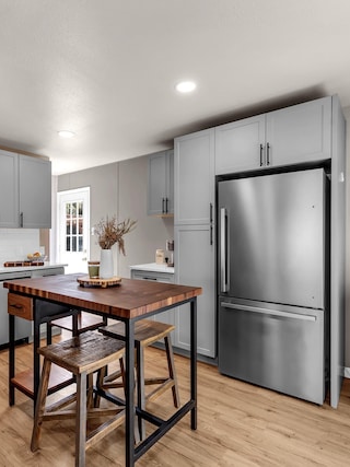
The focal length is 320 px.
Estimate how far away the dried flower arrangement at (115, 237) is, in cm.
222.3
